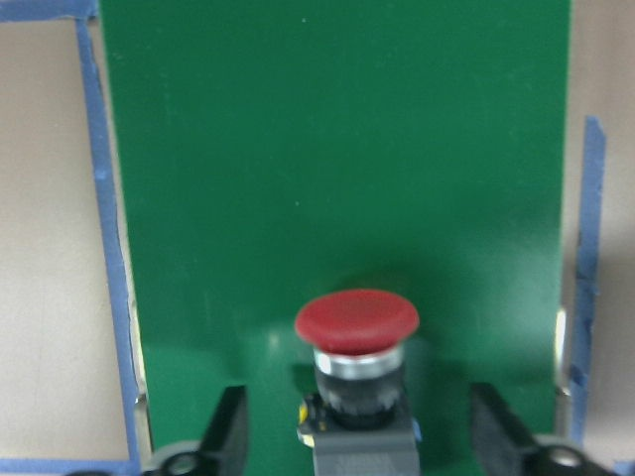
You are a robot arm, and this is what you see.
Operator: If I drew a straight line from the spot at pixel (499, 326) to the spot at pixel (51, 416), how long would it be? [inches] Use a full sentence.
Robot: The distance separating the spot at pixel (499, 326) and the spot at pixel (51, 416) is roughly 9.7 in.
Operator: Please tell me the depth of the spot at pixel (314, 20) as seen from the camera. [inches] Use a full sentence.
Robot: The spot at pixel (314, 20) has a depth from the camera of 5.8 in.
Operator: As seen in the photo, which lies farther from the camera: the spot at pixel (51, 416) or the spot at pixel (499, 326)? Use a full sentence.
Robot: When the spot at pixel (51, 416) and the spot at pixel (499, 326) are compared by camera distance, the farther is the spot at pixel (51, 416).
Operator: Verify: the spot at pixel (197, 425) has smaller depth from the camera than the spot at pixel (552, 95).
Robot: Yep.
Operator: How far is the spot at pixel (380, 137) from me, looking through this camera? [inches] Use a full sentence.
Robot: From the look of it, the spot at pixel (380, 137) is 6.0 in from the camera.
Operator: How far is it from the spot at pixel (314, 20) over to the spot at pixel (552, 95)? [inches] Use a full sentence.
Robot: The real-world distance between the spot at pixel (314, 20) and the spot at pixel (552, 95) is approximately 3.1 in.
